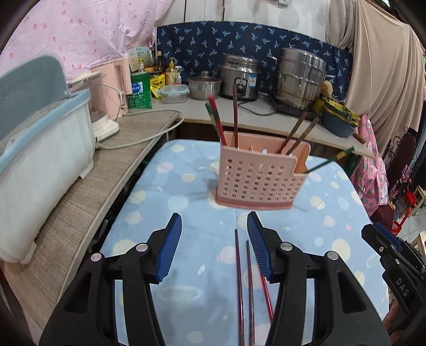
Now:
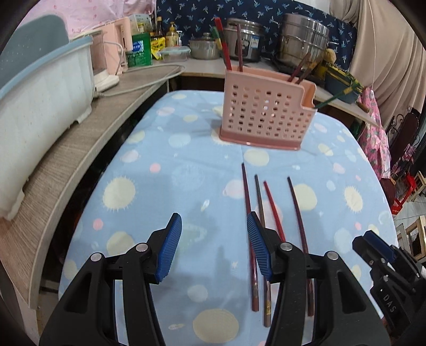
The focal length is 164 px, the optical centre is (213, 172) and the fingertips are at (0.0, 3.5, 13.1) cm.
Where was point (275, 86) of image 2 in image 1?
[268, 159]
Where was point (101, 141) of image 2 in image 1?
[106, 206]
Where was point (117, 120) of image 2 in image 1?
[119, 183]
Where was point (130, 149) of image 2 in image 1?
[133, 209]
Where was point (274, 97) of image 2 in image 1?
[267, 169]
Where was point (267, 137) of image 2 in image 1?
[261, 201]
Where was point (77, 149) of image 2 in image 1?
[84, 212]
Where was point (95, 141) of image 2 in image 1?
[100, 206]
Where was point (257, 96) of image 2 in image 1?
[251, 169]
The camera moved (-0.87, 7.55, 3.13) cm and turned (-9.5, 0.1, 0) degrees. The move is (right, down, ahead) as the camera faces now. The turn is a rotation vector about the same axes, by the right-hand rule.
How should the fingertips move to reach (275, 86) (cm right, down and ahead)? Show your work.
In image 1: (268, 159)
Lens distortion: too large to triangulate
Depth ≈ 22.6 cm
Right of the camera ≈ 10.1 cm
Down from the camera ≈ -14.0 cm
Offset = (right, down, depth) - fingertips = (10.1, -14.0, 22.6) - (0.0, 3.5, 13.1) = (10.1, -17.5, 9.5) cm
Between the fingers? no
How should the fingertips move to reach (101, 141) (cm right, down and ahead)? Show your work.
In image 1: (106, 206)
Lens distortion: too large to triangulate
Depth ≈ 23.4 cm
Right of the camera ≈ -19.6 cm
Down from the camera ≈ -5.4 cm
Offset = (right, down, depth) - fingertips = (-19.6, -5.4, 23.4) - (0.0, 3.5, 13.1) = (-19.6, -8.9, 10.3) cm
Between the fingers? no
